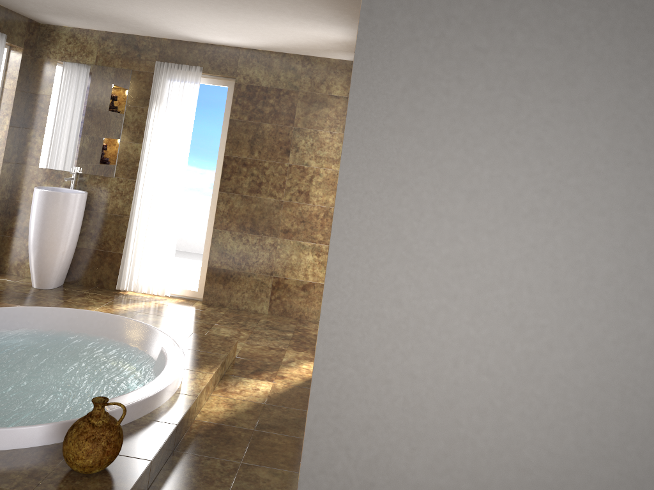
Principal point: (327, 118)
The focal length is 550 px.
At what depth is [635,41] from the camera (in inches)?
57.2

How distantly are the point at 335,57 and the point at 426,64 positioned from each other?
387 centimetres

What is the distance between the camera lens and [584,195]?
1426 mm

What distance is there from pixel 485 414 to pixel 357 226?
0.57m

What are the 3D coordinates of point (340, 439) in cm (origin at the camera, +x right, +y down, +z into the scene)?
(4, 82, 141)

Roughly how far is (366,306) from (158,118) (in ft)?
14.3

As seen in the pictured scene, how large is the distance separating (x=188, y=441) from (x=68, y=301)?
99.3 inches

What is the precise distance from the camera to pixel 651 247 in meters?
1.40

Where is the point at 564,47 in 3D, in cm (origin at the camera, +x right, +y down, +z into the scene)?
(63, -19, 146)

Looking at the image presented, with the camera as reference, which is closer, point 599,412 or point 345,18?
point 599,412

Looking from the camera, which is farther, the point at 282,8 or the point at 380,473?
the point at 282,8

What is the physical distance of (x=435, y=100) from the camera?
1471 millimetres

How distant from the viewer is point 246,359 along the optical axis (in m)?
3.99

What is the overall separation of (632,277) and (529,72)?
58 cm

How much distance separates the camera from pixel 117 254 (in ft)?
17.5

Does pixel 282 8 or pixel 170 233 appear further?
pixel 170 233

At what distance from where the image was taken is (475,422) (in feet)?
4.57

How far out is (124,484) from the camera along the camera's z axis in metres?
2.17

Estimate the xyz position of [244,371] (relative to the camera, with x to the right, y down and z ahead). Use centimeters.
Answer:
(-56, 173, 378)

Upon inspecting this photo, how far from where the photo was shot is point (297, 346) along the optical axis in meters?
4.41

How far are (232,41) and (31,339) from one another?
290 centimetres

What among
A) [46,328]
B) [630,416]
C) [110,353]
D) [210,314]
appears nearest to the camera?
[630,416]

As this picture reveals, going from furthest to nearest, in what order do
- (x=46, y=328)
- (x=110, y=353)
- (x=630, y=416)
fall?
1. (x=46, y=328)
2. (x=110, y=353)
3. (x=630, y=416)
